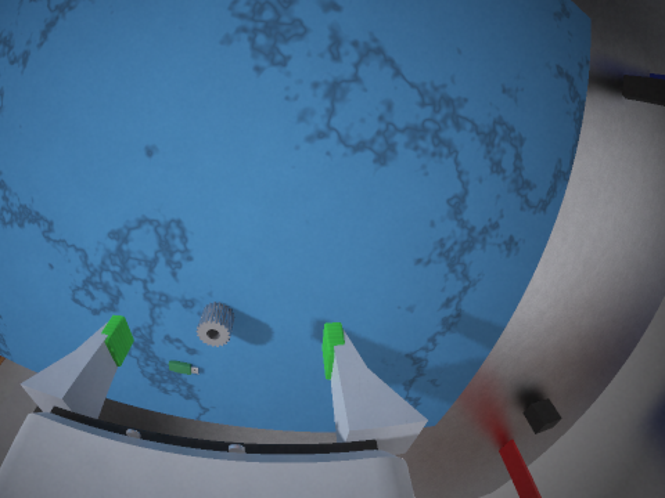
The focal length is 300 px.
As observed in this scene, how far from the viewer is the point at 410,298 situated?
0.774ft

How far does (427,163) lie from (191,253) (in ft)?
0.569

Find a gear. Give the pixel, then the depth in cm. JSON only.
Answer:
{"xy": [215, 320], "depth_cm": 19.2}

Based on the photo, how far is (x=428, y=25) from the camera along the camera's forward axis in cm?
14.9

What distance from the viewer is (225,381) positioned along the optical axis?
9.84 inches

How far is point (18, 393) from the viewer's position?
0.820 metres

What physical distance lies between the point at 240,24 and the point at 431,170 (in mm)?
154

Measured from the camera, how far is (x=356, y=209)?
0.644 ft

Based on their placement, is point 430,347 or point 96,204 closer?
point 96,204

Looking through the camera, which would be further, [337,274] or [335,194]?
[337,274]

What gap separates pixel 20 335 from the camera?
0.196m

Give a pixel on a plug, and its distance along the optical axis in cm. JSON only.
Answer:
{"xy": [183, 367], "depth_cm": 22.9}

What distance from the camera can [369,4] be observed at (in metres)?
0.140

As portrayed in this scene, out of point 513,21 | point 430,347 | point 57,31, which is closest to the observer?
point 57,31

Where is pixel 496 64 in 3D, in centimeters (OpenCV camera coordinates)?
(12.3, -13.0, 16.5)

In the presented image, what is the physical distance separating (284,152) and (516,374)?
2125 millimetres

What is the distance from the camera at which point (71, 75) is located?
0.119m

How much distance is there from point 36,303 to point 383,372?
0.356 meters

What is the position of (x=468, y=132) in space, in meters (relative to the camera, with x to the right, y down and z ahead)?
(0.098, -0.080, 0.184)
